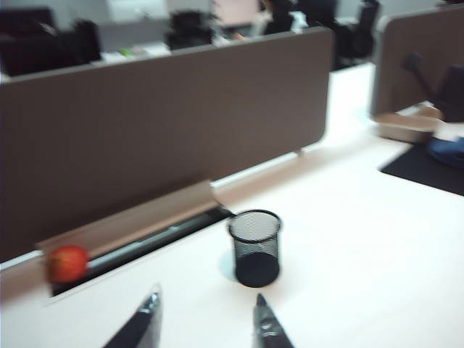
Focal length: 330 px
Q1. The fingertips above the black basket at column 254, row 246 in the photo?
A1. nope

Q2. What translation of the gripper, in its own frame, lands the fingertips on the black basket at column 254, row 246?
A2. right by 3.2 cm, down by 26.1 cm, forward by 32.4 cm

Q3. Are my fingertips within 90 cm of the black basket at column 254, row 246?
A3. yep

